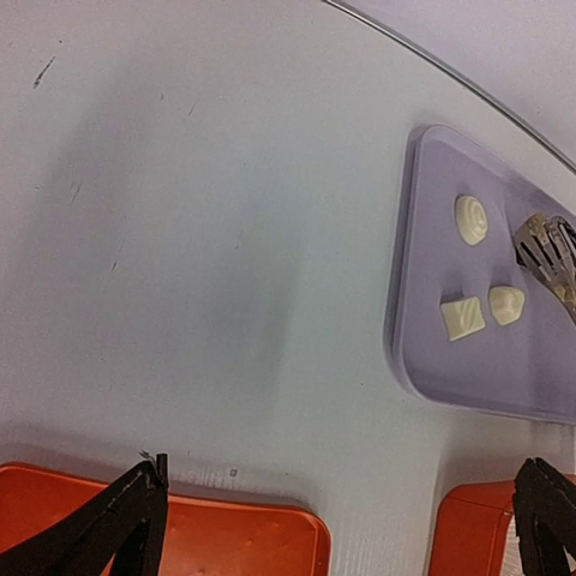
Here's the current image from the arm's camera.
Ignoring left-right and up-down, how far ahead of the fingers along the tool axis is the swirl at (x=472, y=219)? approximately 23.6 centimeters
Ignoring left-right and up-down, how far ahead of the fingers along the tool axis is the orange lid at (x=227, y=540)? approximately 4.1 centimeters
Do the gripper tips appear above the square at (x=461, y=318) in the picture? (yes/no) no
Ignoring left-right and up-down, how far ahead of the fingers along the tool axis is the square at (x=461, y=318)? approximately 17.3 centimeters
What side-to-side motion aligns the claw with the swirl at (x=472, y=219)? 10.2 centimeters to the right
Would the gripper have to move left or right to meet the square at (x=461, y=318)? right
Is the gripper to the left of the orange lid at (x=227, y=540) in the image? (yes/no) no
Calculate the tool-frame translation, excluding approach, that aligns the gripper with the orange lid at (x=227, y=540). 5.9 centimeters to the left / 11.0 centimeters down
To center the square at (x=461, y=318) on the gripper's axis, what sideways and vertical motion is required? 8.2 centimeters to the right / 5.2 centimeters down
